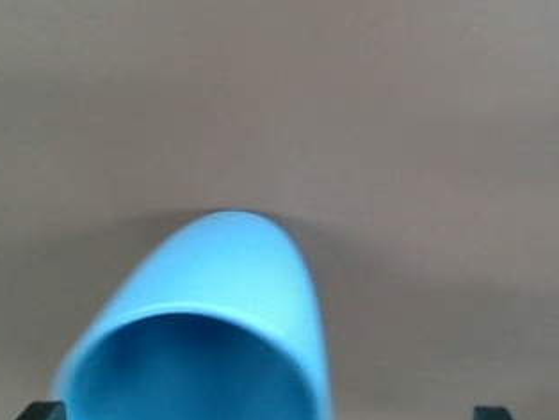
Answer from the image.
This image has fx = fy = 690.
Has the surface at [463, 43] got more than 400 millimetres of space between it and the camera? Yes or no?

No.

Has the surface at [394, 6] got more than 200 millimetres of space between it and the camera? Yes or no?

Yes.

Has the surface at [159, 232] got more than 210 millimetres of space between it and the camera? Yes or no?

Yes.

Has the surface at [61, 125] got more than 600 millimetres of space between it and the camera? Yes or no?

No.

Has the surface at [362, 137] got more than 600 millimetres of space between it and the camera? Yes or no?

No.

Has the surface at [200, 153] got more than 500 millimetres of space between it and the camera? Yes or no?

No.

